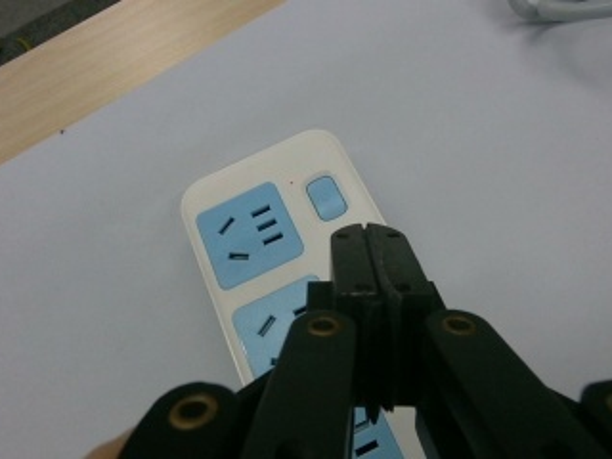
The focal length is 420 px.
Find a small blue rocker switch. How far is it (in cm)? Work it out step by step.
Pixel: (326, 197)
Opposite edges: (316, 177), (336, 217)
Span in the image = sqrt((336 - 316)**2 + (217 - 177)**2) = 45 px
Real span ~ 1.8 cm
Depth = focal length * real span / span in the image = 420 * 1.8 / 45 = 16.8 cm
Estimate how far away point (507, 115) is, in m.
0.20
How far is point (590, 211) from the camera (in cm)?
18.0
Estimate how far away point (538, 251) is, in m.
0.18
